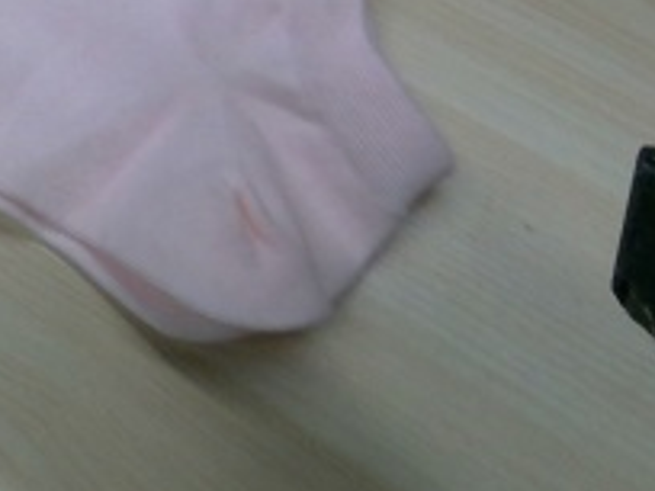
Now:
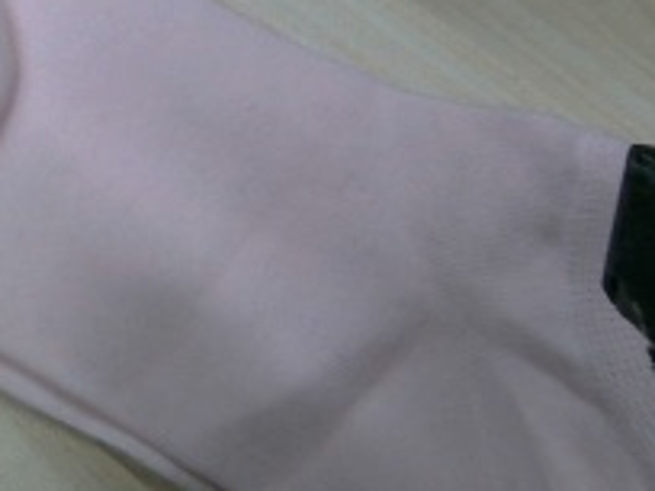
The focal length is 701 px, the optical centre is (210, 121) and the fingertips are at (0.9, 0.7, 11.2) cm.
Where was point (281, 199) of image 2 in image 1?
[81, 13]
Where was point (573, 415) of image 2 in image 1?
[301, 132]
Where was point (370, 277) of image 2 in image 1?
[146, 56]
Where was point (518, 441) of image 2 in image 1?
[259, 153]
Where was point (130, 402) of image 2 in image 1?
out of view
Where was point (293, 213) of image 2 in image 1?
[90, 21]
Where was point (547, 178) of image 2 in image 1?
out of view
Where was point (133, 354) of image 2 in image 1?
out of view
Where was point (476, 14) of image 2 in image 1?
out of view
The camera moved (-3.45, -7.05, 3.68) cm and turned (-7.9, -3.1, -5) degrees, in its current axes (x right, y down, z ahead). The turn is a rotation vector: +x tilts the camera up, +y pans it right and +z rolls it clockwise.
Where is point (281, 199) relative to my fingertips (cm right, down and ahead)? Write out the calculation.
Match in image 1: (81, 13)
Lens distortion: small
With the camera's turn undone = (81, 13) rotated by (7.9, 3.1, 5) degrees = (131, -97)
Shift in y = -97 - 199 = -296 px
Pixels from centre = -97 - 121 = -218 px
Depth = (focal length * move down - pixels from centre * move ahead) / shift = (701 * (-7.05) - (-218) * 3.68) / (-296) = (-4942.05 - (-802.24)) / (-296) = -4139.81 / (-296) = 14.0 cm
Right of the camera = (x - centre x) * depth / focal length = (281 - 210) * 14.0 / 701 = 1.4 cm
Down from the camera = (y - centre y) * depth / focal length = (199 - 121) * 14.0 / 701 = 1.6 cm
Offset = (right, down, depth) - fingertips = (1.4, 1.6, 14.0) - (0.9, 0.7, 11.2) = (0.5, 0.9, 2.8) cm
Would closing now pinch that exact spot? no
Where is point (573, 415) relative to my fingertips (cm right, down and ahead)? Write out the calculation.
Match in image 1: (301, 132)
Lens distortion: small
With the camera's turn undone = (301, 132) rotated by (7.9, 3.1, 5) degrees = (344, 44)
Shift in y = 44 - 415 = -371 px
Pixels from centre = 44 - 121 = -77 px
Depth = (focal length * move down - pixels from centre * move ahead) / shift = (701 * (-7.05) - (-77) * 3.68) / (-371) = (-4942.05 - (-283.36)) / (-371) = -4658.69 / (-371) = 12.6 cm
Right of the camera = (x - centre x) * depth / focal length = (573 - 210) * 12.6 / 701 = 6.5 cm
Down from the camera = (y - centre y) * depth / focal length = (415 - 121) * 12.6 / 701 = 5.3 cm
Offset = (right, down, depth) - fingertips = (6.5, 5.3, 12.6) - (0.9, 0.7, 11.2) = (5.6, 4.6, 1.4) cm
Would closing now pinch that exact spot? no
